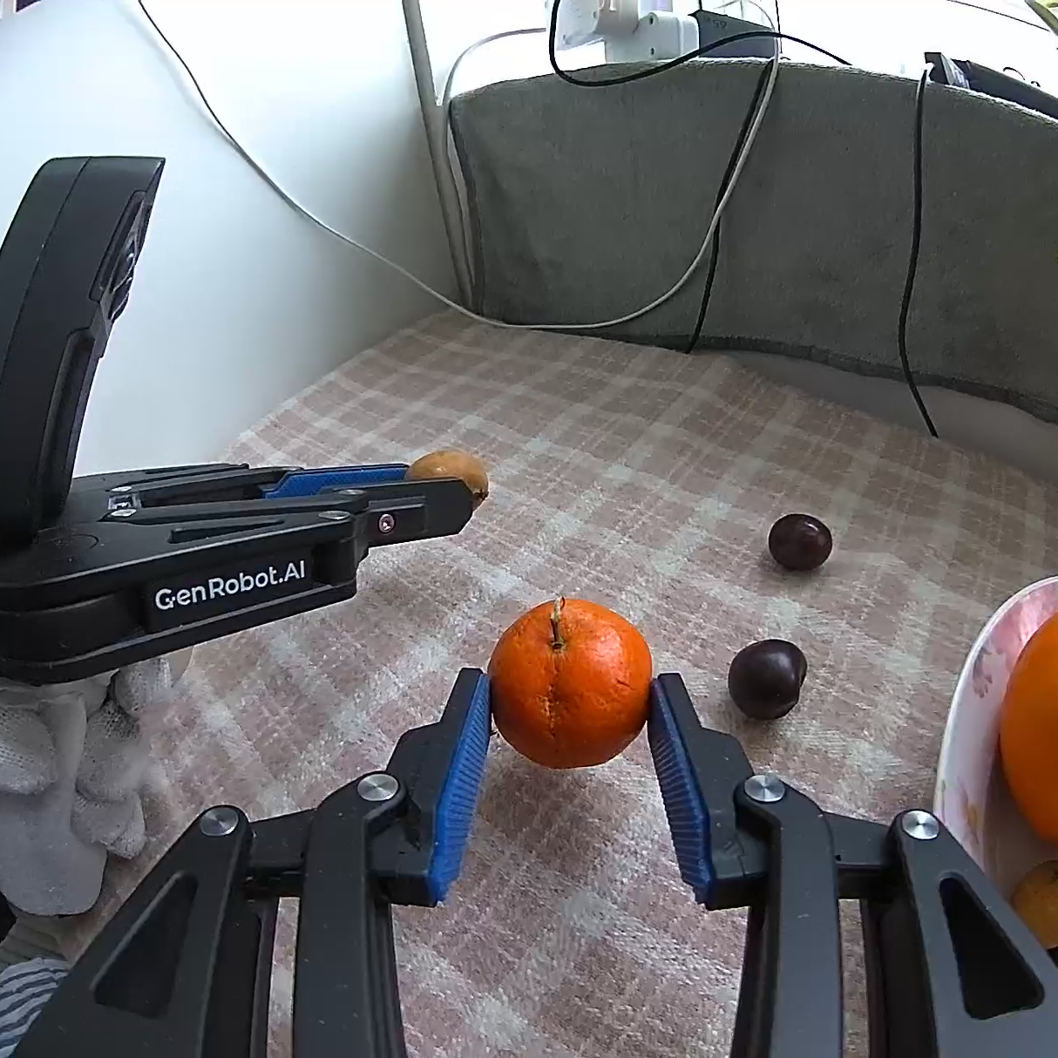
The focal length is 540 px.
What's the minimum gripper opening that fits around the stemmed orange, in cm? Digits only.
=> 4
So how far away from us is the stemmed orange in this picture, in cm? Digits only.
=> 11
Distance of the floral bowl from the lens, in cm? Digits only.
=> 12
